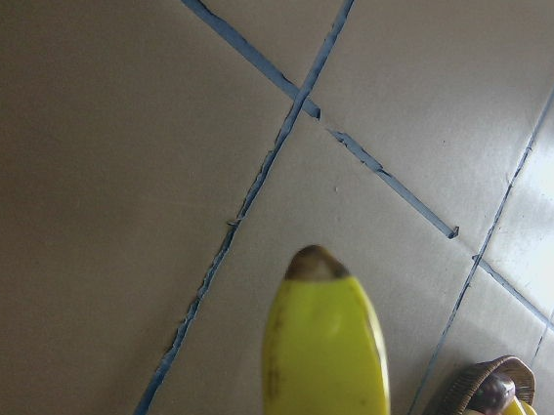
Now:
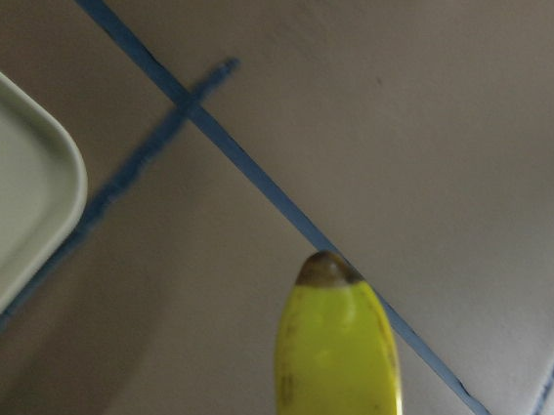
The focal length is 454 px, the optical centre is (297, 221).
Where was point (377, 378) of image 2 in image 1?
moved
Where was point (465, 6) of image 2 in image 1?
out of view
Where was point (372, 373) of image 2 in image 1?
moved
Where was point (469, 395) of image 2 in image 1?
[216, 20]
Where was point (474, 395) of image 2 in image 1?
[224, 21]
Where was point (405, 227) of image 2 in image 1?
out of view
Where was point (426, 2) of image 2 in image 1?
out of view
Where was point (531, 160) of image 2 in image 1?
out of view
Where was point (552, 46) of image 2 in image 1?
out of view
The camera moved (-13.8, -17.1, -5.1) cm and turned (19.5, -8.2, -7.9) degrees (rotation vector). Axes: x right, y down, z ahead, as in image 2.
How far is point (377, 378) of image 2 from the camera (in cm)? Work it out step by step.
Same point in image 1: it moved, so can't triangulate
Depth by eye ~ 11.1 cm
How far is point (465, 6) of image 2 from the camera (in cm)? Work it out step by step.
Same point in image 1: out of view, so can't triangulate
Depth by eye ~ 34.6 cm
